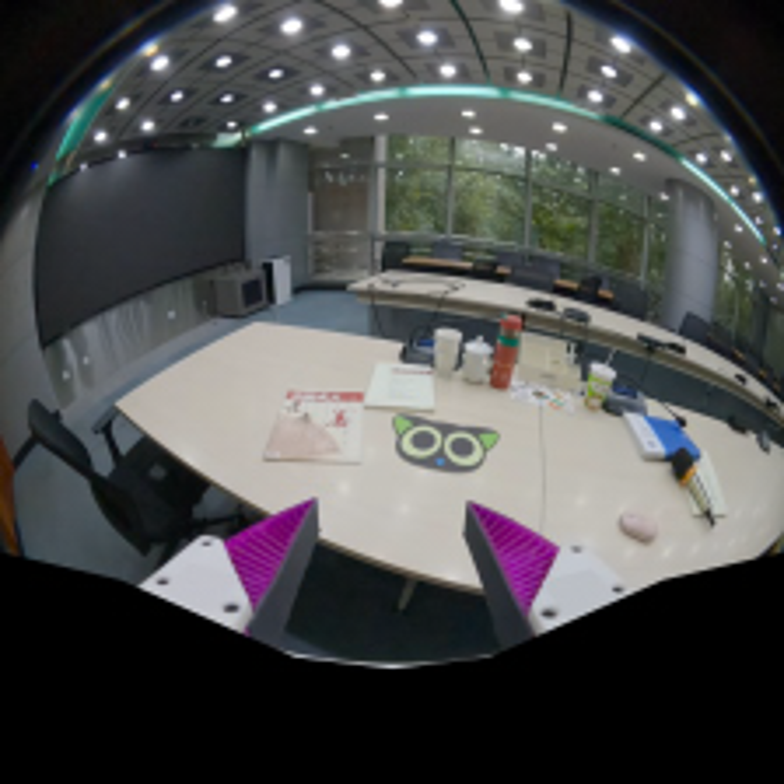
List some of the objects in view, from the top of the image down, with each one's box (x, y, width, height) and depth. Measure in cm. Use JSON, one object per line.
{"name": "black office chair", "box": [382, 242, 28, 31], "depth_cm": 450.7}
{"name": "black office chair", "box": [430, 242, 32, 17], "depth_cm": 424.8}
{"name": "black office chair", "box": [508, 262, 48, 32], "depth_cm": 254.9}
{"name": "black office chair", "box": [578, 276, 24, 28], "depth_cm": 256.1}
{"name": "black office chair", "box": [612, 280, 36, 38], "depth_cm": 253.0}
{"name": "red bottle", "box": [490, 315, 32, 73], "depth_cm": 85.2}
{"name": "white lidded mug", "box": [462, 336, 32, 49], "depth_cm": 88.4}
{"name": "white paper notebook", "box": [364, 364, 70, 46], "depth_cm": 88.0}
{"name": "green and white cup", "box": [584, 364, 32, 46], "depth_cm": 75.1}
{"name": "magazine", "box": [262, 392, 102, 70], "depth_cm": 71.8}

